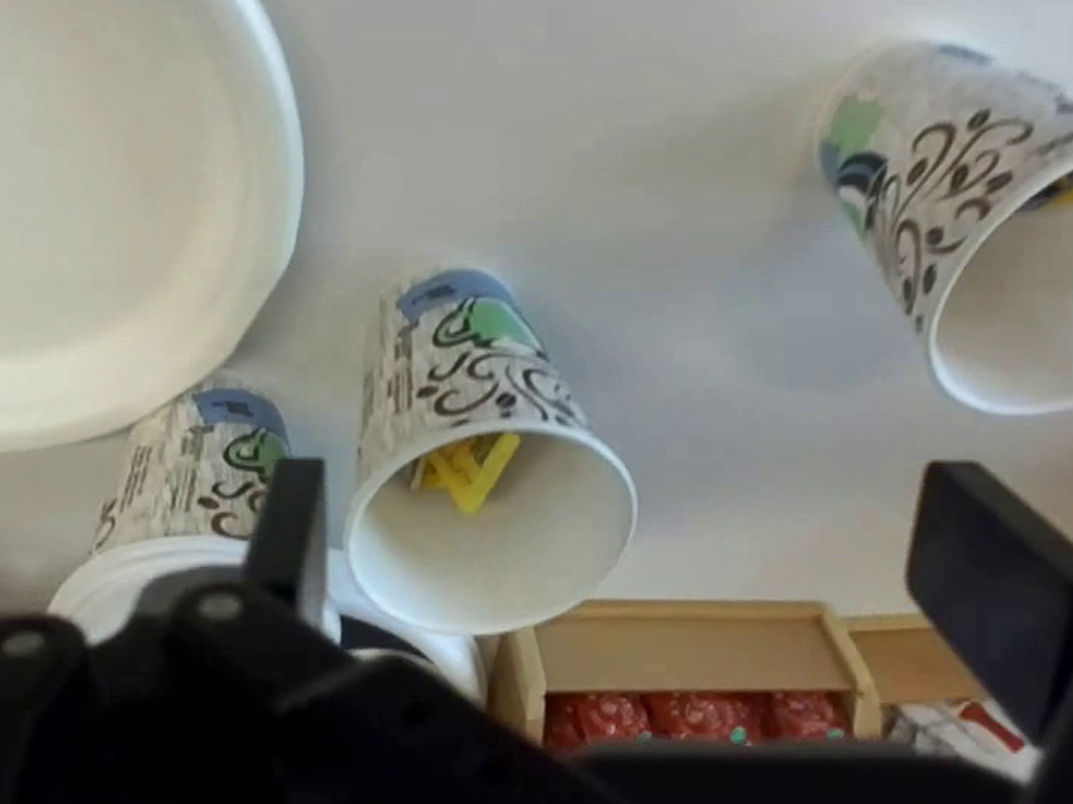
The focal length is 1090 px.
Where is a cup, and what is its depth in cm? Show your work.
Location: (1009, 169)
Edge pixels: (951, 396), (1065, 91)
Apparent size = √((1065 - 951)² + (396 - 91)²) = 326 px
Actual size ≈ 8.8 cm
Distance from the camera = focal length · actual size / apparent size = 1090 · 8.8 / 326 = 29.4 cm
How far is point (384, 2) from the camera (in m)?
0.340
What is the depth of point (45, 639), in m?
0.107
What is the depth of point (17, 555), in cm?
46.1
